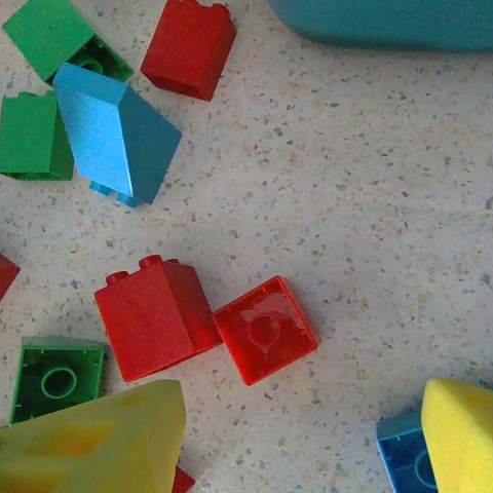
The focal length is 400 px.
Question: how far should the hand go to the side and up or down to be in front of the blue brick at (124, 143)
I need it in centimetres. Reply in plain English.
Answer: Adjust 7.1 centimetres left and 4.0 centimetres up.

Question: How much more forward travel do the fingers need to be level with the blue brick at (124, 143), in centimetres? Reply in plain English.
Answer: Approx. 9.4 centimetres.

